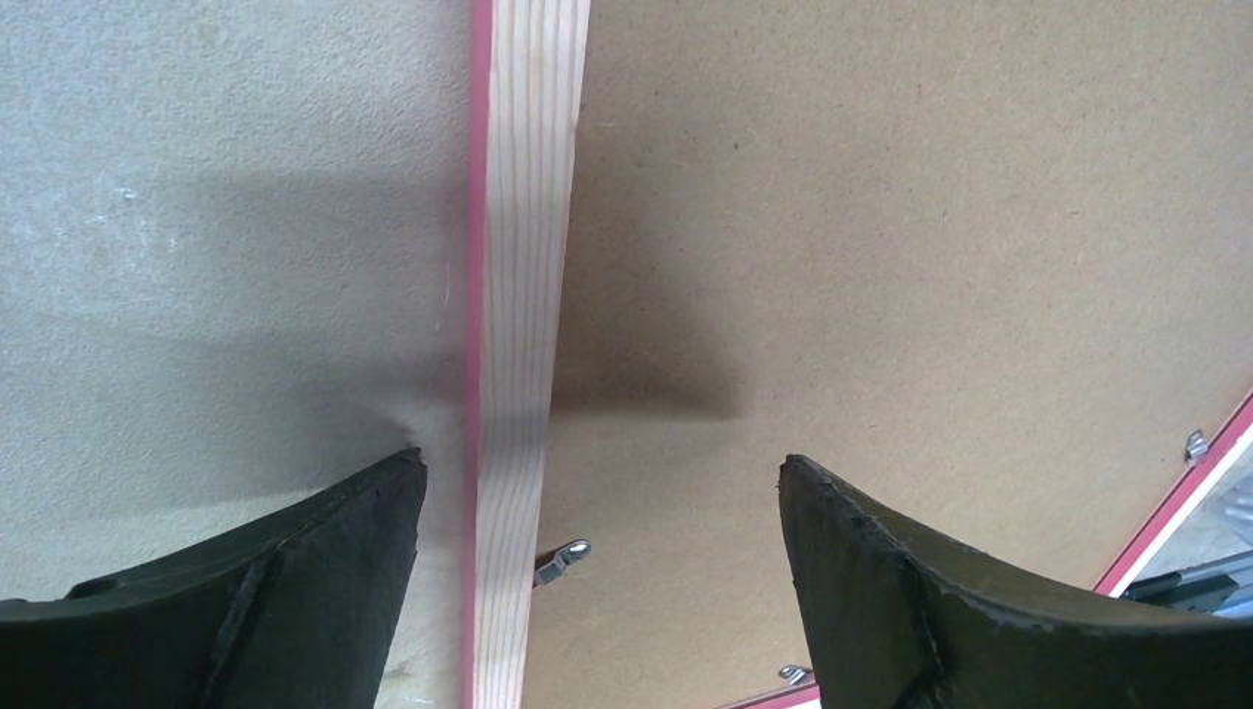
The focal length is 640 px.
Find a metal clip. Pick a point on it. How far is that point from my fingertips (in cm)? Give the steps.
Where the fingertips would meet: at (602, 464), depth ≈ 14.8 cm
Metal clip: at (550, 564), depth ≈ 17.9 cm
Forward = object depth - fingertip depth = 17.9 - 14.8 = 3.1 cm
Right of the fingertips ≈ -1.6 cm
Down from the fingertips ≈ 3.4 cm
Distance = sqrt(forward^2 + right^2 + down^2) = sqrt(3.1^2 + (-1.6)^2 + 3.4^2) = 4.9 cm
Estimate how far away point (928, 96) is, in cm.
13.5
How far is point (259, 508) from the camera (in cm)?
14.2
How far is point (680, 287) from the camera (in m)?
0.141
